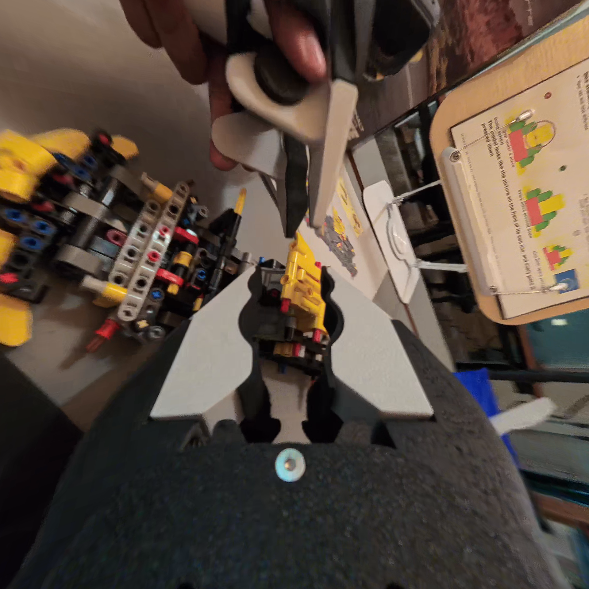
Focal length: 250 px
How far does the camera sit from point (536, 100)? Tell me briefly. Somewhere near 294 mm.
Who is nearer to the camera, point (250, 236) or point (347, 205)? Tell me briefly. That's point (250, 236).
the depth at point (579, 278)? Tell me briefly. Depth: 339 mm.
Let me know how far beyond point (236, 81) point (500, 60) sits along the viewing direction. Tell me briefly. Just about 190 mm.
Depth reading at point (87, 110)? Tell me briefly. About 142 mm.
